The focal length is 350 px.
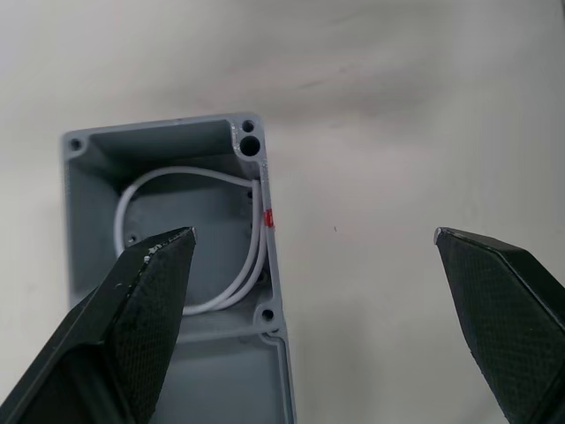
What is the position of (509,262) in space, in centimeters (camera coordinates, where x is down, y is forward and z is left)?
(1.1, 7.1, -4.7)

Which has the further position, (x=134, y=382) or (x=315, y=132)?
(x=315, y=132)

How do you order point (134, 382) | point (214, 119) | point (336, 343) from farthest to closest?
point (336, 343) → point (214, 119) → point (134, 382)

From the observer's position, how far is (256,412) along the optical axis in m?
0.136

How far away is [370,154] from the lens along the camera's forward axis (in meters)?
0.157

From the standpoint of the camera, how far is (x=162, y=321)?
7.4 centimetres

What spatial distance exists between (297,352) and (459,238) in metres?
0.083

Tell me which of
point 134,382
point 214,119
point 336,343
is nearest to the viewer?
point 134,382

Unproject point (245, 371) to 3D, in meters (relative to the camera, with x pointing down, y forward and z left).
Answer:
(0.064, 0.137, 0.015)

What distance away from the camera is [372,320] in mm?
143

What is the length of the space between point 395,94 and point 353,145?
0.105ft

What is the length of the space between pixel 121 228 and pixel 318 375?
102mm

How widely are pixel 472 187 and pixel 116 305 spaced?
0.150 m

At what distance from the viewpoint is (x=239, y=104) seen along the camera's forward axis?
0.160 metres

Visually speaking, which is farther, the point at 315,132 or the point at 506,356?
the point at 315,132

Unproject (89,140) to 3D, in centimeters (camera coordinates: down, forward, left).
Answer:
(-2.4, 11.9, 6.6)

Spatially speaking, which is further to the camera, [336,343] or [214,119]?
[336,343]

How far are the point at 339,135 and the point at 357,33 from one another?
2.07 inches

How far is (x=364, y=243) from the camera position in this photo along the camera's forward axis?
14.8cm

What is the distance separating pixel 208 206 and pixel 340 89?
0.081 meters

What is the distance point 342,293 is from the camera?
14.5cm

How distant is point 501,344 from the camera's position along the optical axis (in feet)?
0.233

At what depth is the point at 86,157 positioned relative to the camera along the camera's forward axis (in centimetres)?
12.3
